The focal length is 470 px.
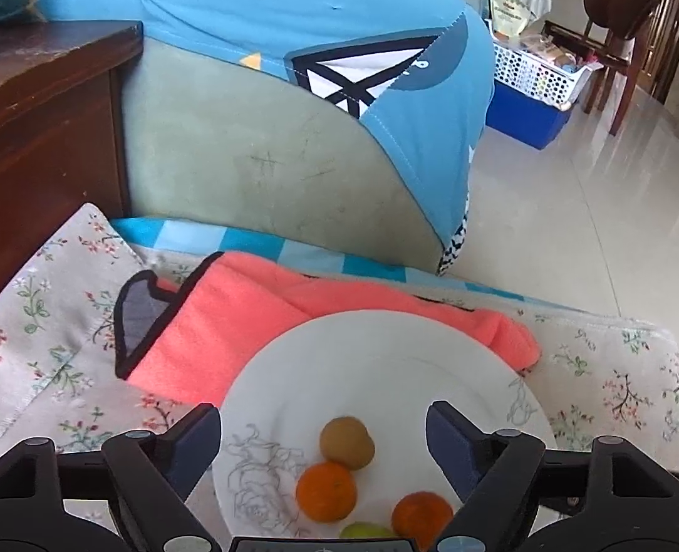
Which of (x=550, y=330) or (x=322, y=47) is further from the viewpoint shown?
(x=550, y=330)

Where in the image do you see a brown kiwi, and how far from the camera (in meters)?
(347, 443), 0.231 meters

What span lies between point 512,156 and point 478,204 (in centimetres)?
43.9

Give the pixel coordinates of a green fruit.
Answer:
[366,531]

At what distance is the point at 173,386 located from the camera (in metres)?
0.258

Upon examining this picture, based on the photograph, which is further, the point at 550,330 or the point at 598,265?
the point at 598,265

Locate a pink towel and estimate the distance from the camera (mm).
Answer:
(225,317), 290 mm

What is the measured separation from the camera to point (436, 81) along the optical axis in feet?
1.038

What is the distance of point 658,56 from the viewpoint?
3477mm

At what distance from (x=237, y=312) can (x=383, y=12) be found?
0.233 m

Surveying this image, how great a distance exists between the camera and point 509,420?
0.273 m

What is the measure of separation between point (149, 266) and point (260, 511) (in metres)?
0.235

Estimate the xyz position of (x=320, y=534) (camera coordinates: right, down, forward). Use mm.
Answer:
(-9, 131, 211)

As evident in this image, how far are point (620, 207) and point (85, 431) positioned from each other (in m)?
1.651

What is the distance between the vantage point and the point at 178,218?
441 millimetres

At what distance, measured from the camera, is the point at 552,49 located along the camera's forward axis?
56.13 inches

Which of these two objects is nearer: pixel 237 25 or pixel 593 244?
pixel 237 25

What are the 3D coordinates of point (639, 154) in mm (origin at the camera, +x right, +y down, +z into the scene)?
(1532, -636, 1976)

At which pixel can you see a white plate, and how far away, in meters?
(376,361), 0.296 meters

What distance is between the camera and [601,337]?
0.374 meters

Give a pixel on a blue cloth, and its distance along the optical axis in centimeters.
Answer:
(300,54), 32.3 centimeters

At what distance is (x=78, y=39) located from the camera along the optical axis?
0.915 feet
